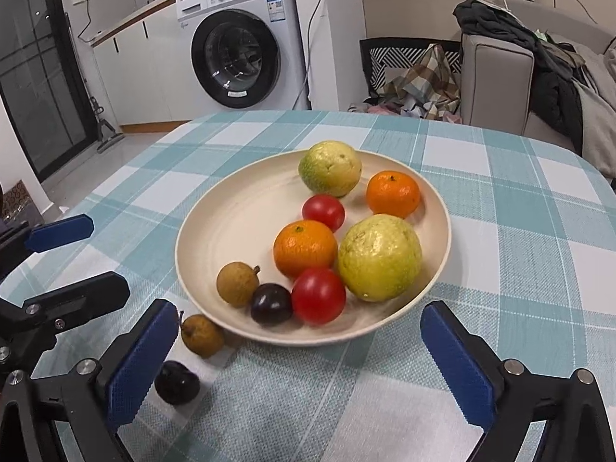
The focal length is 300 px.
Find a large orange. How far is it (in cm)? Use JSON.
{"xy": [305, 245], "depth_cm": 17.3}
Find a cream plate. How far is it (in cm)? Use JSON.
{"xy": [236, 221], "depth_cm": 25.0}
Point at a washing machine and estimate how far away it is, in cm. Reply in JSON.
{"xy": [241, 57], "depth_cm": 135.3}
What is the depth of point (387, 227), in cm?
15.2
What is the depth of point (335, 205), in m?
0.209
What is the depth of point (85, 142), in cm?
184.2
